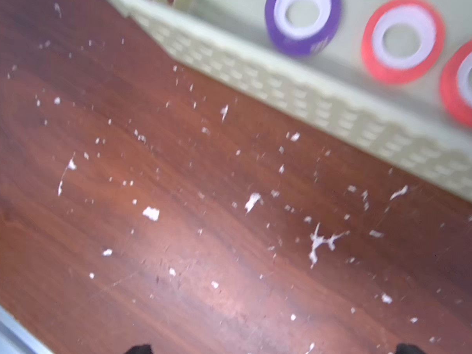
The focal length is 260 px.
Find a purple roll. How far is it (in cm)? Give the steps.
Position in the image: (296, 41)
Endpoints: (265, 16), (340, 16)
Size in the image = 340 - 265 = 75 px
Physical size: about 5.7 cm
Distance from the camera = focal length * physical size / size in the image = 260 * 5.7 / 75 = 19.8 cm
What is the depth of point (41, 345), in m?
0.224
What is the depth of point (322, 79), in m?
0.116
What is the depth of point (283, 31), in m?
0.200
